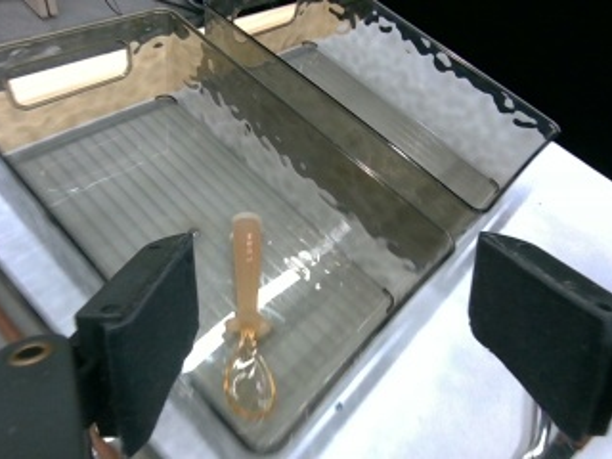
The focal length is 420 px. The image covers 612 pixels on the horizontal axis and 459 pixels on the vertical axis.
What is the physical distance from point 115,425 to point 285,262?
0.721 ft

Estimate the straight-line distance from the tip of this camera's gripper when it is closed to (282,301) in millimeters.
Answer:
161

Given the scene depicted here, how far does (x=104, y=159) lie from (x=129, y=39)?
8.9cm

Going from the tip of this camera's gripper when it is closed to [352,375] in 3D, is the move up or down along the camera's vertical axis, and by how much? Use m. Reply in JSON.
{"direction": "down", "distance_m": 0.081}

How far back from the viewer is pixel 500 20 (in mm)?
715

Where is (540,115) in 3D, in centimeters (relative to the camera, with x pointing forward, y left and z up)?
(33.7, -19.0, 9.2)

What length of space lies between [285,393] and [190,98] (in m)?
0.25

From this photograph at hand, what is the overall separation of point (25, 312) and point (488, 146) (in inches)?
14.79

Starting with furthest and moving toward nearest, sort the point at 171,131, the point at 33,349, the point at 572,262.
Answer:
the point at 572,262 > the point at 171,131 > the point at 33,349

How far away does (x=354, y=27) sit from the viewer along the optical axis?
41.6 centimetres

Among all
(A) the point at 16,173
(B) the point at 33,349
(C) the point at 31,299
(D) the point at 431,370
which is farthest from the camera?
(D) the point at 431,370

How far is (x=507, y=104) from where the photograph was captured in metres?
0.35

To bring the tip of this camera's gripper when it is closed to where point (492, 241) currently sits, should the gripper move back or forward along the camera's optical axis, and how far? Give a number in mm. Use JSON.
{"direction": "back", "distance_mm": 22}

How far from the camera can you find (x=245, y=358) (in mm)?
239

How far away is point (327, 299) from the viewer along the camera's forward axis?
0.909 feet

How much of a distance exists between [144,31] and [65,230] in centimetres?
19.1

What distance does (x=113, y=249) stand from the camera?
0.850 ft

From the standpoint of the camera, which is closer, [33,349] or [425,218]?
[33,349]

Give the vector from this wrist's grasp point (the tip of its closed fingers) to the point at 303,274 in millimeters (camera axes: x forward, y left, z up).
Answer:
(170, 11, -23)

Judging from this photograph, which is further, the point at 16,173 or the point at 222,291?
the point at 222,291

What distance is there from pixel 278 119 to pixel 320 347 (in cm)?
15.2

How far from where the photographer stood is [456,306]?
0.990 ft

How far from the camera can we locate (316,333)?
0.26 m

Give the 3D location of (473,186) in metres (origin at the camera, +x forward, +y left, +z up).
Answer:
(0.384, -0.154, 0.040)

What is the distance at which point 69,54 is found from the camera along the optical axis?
0.27m

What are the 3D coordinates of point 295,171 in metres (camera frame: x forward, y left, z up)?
(0.296, 0.008, 0.041)

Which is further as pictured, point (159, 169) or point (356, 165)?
point (159, 169)
